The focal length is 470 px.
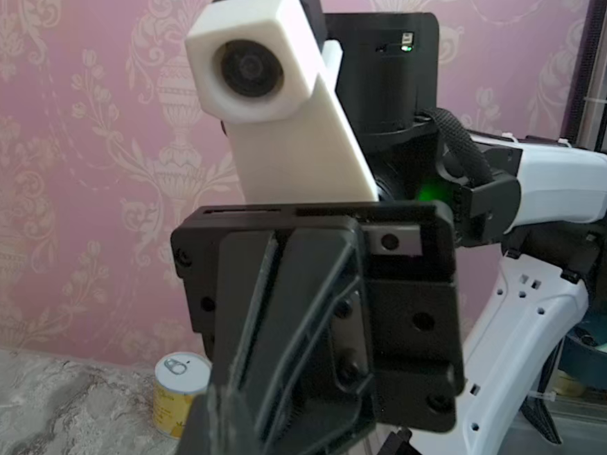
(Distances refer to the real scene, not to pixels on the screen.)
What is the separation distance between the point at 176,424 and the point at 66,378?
0.610ft

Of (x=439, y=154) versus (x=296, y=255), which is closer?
(x=296, y=255)

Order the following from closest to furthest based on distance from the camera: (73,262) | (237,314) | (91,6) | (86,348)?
(237,314), (91,6), (73,262), (86,348)

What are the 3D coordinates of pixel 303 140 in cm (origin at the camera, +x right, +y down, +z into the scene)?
(-0.1, -3.0, 16.6)

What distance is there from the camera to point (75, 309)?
736mm

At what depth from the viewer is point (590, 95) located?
648 mm

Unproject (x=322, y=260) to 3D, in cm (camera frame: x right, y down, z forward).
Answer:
(0.5, 0.8, 15.0)

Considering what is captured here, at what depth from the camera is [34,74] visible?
0.61m

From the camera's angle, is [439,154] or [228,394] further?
[439,154]

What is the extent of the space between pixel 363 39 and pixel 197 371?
50.9 cm

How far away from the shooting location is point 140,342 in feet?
2.49

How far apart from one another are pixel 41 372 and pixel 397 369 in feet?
2.11

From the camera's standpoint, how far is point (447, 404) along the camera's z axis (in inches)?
6.86

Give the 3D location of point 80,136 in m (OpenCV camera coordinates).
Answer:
(-0.337, -0.126, 0.648)

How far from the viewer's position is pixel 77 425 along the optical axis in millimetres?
584

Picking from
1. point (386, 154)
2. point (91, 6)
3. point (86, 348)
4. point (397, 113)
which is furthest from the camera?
point (86, 348)

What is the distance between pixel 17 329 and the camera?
2.434 feet

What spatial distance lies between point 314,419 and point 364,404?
0.02 meters

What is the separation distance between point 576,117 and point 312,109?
0.63 meters

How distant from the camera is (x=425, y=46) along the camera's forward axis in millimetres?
239

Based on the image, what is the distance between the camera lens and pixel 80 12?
0.59 m

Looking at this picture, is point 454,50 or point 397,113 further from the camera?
point 454,50

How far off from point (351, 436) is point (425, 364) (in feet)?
0.11
